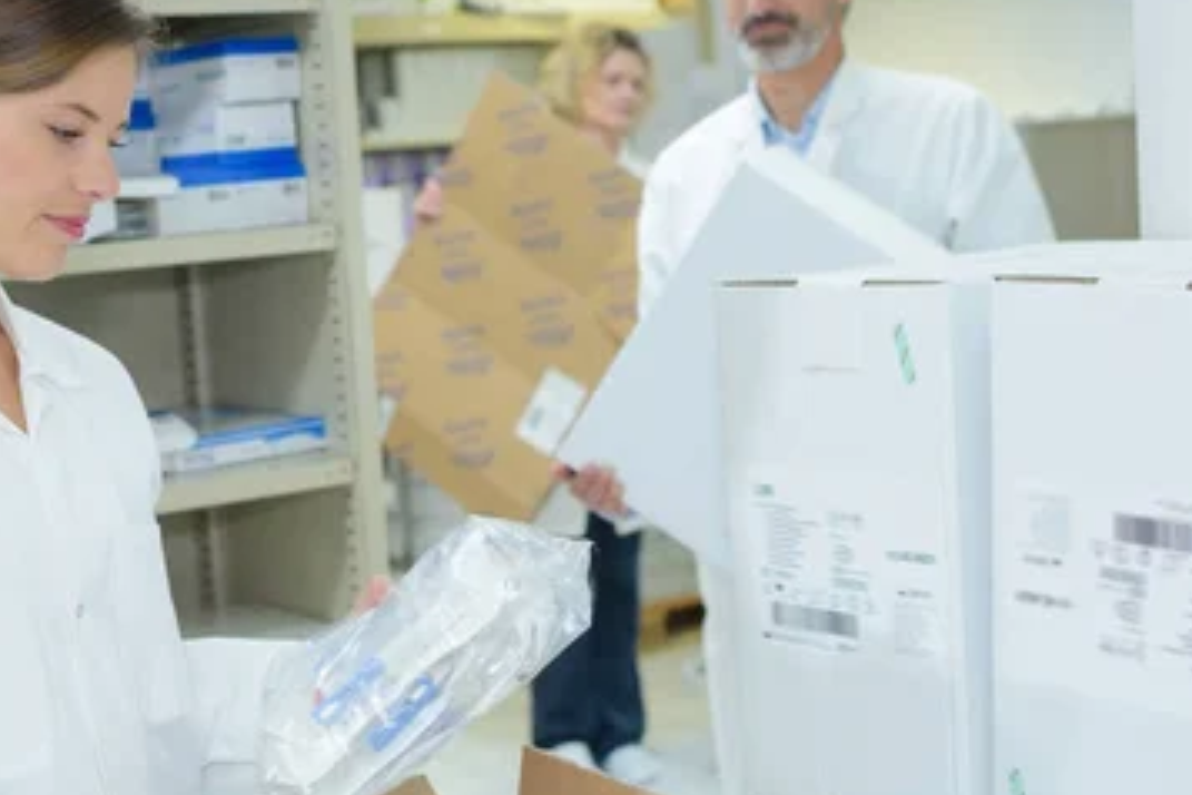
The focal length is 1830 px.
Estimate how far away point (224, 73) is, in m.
2.692
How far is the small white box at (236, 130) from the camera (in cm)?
268.8
